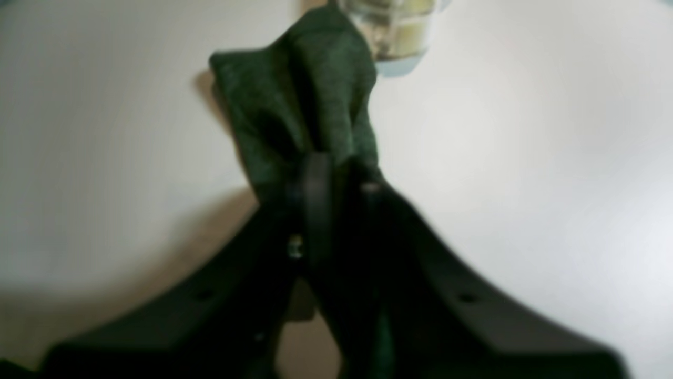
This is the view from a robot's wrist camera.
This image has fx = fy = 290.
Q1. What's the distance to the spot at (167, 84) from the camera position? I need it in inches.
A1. 6.1 in

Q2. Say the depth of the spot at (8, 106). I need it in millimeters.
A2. 160 mm

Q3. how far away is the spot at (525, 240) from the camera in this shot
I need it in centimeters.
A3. 11.0 cm

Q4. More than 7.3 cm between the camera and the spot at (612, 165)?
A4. Yep

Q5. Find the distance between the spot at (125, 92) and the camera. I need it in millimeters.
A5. 154 mm

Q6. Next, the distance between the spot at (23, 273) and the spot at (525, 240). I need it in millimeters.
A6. 214 mm

